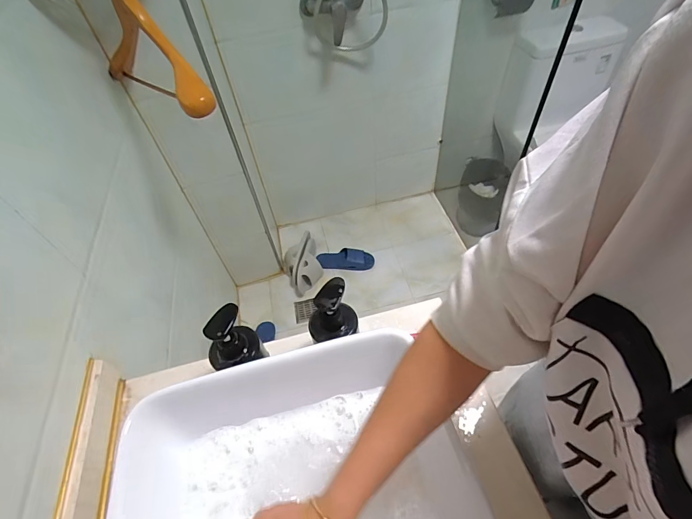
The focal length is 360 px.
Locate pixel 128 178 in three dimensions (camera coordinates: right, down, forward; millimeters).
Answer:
(-634, -237, 1056)

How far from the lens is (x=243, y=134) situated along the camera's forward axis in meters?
1.46

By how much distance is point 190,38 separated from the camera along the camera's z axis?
0.89 metres

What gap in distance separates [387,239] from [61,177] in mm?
1303

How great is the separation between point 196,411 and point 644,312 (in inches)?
18.51

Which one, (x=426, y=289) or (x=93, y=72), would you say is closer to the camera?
(x=93, y=72)

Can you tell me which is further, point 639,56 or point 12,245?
point 12,245

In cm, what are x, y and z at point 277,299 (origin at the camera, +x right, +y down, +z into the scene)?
(-31.0, 17.9, 163.0)

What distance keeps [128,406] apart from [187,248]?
841 mm

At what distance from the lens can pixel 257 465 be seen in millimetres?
462

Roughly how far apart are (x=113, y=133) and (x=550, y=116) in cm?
157.5

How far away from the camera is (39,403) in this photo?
1.472 ft

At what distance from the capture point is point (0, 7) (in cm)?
61.5

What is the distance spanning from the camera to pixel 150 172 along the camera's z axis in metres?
1.09

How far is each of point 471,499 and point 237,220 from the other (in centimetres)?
121.4

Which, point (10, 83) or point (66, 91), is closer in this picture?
point (10, 83)

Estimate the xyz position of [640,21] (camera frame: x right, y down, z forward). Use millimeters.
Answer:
(1154, -932, 1419)

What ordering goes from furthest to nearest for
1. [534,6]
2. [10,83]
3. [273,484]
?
[534,6] → [10,83] → [273,484]

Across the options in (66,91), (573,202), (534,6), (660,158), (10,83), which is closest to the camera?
(660,158)

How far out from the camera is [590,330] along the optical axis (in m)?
0.23

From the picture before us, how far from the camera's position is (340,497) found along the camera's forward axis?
0.30 metres

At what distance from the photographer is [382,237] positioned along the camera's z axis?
6.010ft

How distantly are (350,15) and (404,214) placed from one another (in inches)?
37.18
